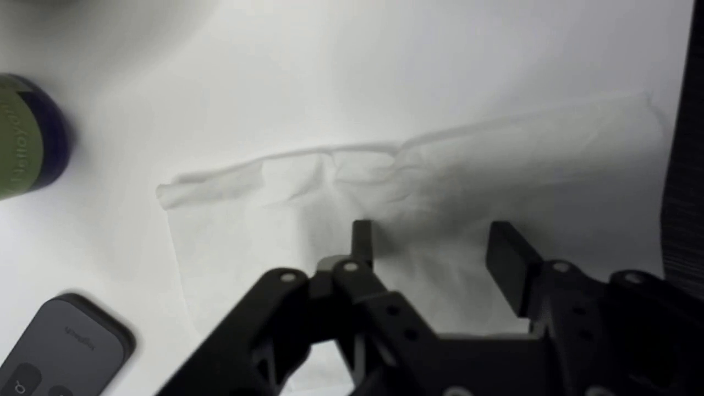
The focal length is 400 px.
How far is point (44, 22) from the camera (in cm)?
16.6
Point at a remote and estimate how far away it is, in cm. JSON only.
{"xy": [66, 358], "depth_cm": 19.8}
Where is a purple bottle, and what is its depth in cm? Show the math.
Location: (33, 137)
Edge pixels: (36, 86), (36, 190)
Span in the image = 190 - 86 = 104 px
Actual span ~ 4.3 cm
Depth = focal length * actual span / span in the image = 400 * 4.3 / 104 = 16.5 cm
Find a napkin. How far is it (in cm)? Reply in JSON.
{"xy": [231, 242], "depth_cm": 18.4}
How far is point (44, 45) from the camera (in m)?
0.17
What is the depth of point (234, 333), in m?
0.09
